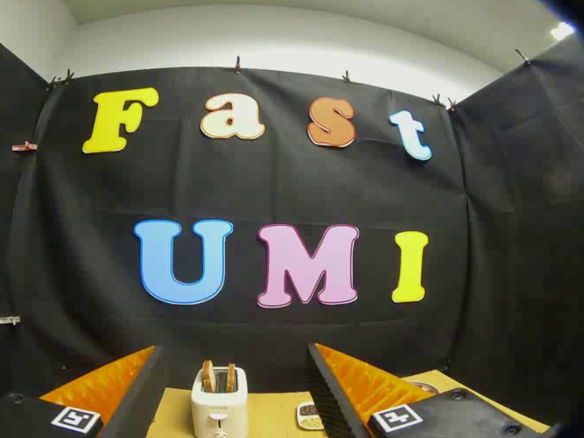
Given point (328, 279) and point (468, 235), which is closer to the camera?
point (328, 279)

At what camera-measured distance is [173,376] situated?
0.730 metres

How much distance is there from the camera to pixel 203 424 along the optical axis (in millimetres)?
429

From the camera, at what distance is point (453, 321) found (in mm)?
1066

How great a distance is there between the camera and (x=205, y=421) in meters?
0.430

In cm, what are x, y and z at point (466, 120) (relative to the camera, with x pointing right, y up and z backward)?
(96.0, 60.4, -124.8)

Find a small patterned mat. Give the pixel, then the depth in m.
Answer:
(309, 415), 0.573 m

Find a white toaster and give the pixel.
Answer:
(219, 413)

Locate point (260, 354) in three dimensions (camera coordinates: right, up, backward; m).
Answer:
(-0.086, -0.497, -0.824)

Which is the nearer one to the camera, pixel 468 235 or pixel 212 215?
pixel 212 215

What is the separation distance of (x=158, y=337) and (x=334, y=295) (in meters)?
0.597

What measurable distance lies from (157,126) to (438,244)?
1234mm

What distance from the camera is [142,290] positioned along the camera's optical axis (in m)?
0.771

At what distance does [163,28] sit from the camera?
3.522 feet

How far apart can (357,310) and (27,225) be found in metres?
1.226

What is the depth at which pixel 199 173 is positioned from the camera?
2.993 feet

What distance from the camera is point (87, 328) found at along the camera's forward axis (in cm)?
68.4

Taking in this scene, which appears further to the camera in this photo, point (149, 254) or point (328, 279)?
point (328, 279)

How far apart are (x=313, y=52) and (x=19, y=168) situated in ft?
4.833
